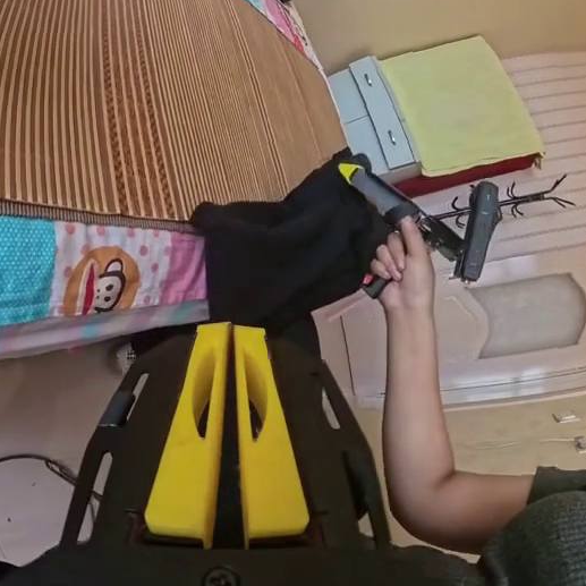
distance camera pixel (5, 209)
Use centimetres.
About 15.7 cm.
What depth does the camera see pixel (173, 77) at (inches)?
About 14.8 in.
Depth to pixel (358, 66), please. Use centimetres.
About 202.2 cm.
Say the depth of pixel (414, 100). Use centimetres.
About 197.8 cm.
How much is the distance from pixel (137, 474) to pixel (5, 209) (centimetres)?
About 21.3 cm.
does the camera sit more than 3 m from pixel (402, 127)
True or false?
False.
